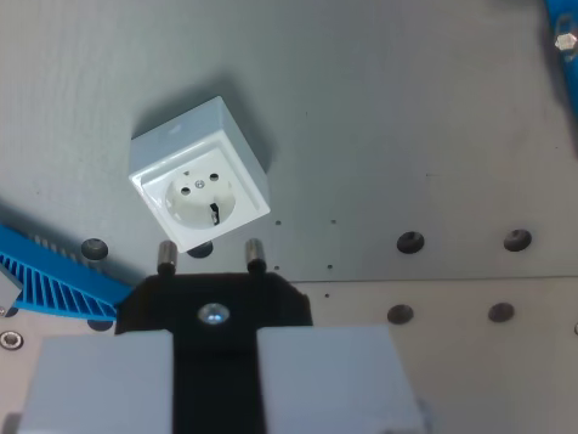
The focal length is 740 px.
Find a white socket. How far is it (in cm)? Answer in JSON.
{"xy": [198, 175], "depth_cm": 42.5}
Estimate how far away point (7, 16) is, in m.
0.41
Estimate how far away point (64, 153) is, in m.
0.46
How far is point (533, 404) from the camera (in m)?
0.56
